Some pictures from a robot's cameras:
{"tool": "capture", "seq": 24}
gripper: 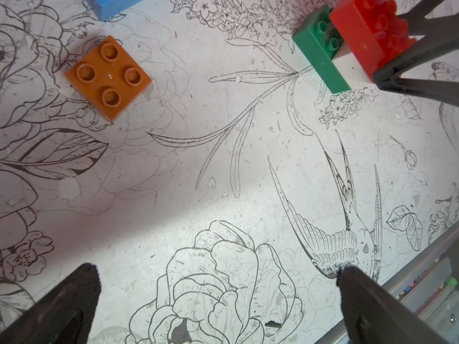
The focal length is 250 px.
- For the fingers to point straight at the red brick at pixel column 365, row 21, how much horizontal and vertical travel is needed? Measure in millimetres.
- 97 mm to the right, 79 mm up
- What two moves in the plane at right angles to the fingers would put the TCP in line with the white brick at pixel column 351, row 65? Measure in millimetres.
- 102 mm to the right, 49 mm up
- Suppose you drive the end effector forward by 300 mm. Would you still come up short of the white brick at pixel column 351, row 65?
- No
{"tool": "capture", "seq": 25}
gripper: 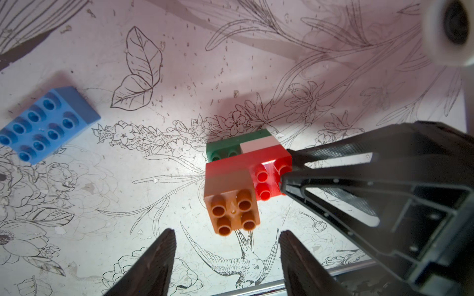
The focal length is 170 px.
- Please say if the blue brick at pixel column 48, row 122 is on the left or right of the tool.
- Left
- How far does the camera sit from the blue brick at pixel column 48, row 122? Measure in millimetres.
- Roughly 130 mm
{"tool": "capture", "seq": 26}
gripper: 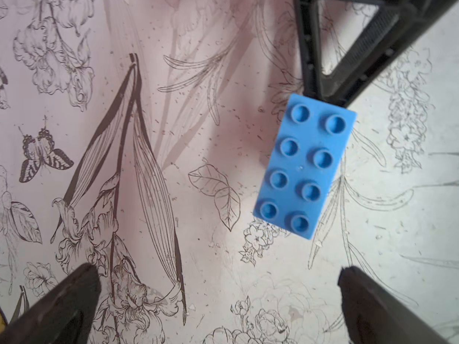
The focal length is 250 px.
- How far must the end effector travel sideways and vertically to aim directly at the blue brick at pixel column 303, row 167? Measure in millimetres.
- 39 mm to the right, 23 mm up
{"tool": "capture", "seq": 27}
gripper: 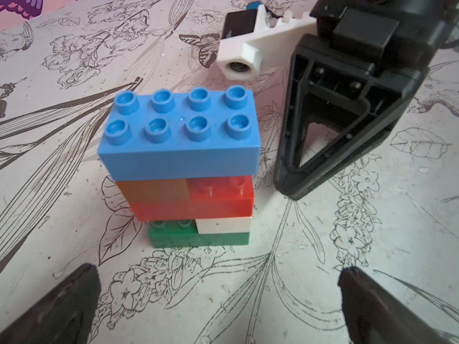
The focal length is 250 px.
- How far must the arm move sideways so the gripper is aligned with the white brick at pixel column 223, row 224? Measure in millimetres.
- 1 mm to the right
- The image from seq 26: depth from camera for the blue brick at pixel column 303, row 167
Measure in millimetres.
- Roughly 119 mm
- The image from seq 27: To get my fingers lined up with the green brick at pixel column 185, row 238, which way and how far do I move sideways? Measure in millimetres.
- 22 mm to the left
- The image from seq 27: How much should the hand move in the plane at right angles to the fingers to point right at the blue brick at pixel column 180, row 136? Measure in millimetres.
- 16 mm to the left, 46 mm up
